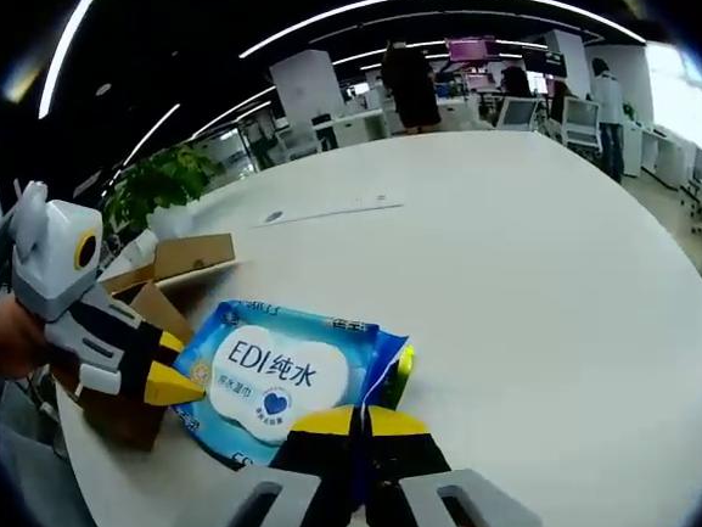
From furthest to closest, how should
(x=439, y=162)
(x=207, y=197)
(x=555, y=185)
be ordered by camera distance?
(x=207, y=197)
(x=439, y=162)
(x=555, y=185)

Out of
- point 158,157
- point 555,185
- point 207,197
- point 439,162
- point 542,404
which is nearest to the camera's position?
point 542,404

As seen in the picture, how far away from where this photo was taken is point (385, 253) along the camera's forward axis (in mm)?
280

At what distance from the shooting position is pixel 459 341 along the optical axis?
0.546 ft

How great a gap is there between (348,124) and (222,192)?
2.223 m

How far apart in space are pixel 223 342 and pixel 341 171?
54.6cm

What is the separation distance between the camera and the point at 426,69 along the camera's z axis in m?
1.904

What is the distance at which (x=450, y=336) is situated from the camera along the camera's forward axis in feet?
0.564

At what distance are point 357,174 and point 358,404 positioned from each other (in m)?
0.525

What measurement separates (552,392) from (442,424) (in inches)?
3.00

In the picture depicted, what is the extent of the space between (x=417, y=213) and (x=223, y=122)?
6.406m

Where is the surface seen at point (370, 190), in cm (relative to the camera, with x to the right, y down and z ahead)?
(3.5, -13.3, 45.3)

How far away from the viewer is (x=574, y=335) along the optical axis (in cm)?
13.1

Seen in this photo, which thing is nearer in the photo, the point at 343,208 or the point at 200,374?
the point at 200,374

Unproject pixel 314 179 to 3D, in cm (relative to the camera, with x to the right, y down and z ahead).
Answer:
(-9.3, -21.6, 63.1)

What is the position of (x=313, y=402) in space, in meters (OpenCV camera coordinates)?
(-0.021, 0.076, 0.126)

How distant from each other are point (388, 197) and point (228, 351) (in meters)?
0.326

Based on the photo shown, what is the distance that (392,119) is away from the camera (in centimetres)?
258.0

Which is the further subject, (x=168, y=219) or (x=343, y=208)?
(x=168, y=219)

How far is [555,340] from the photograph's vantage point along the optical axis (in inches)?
5.36

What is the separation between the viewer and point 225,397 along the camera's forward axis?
0.458ft

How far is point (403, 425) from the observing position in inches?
3.12

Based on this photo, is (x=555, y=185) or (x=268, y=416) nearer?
(x=268, y=416)
